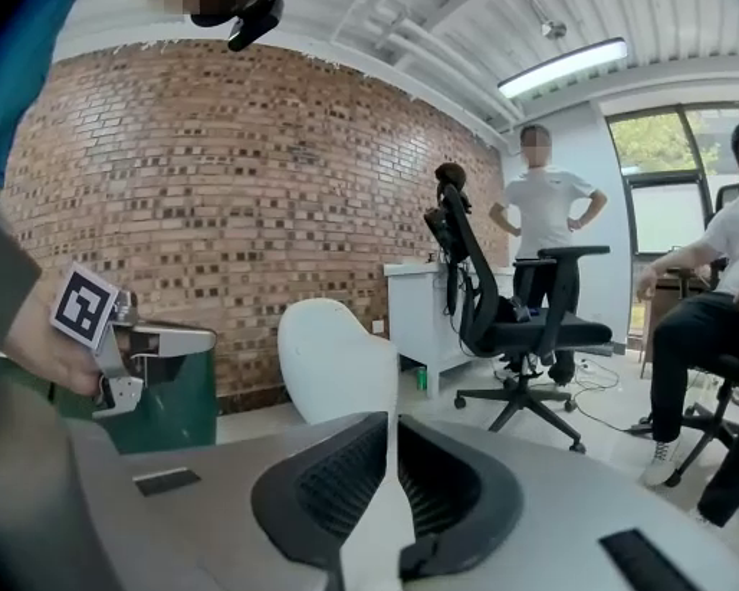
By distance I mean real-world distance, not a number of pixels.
The spot at pixel (457, 377) lies at a distance from the spot at pixel (440, 112) of about 2.52 m.
The depth of the spot at pixel (554, 213) is 0.98 m.
The range from the camera to the spot at pixel (457, 377) is 1.43 m.
The camera sees the spot at pixel (426, 117) at a depth of 1.70 m.
